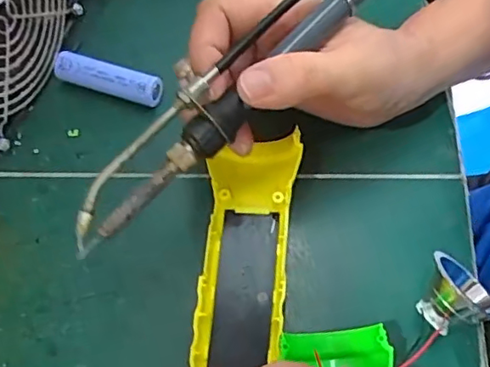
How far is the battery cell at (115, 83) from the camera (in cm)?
34.0
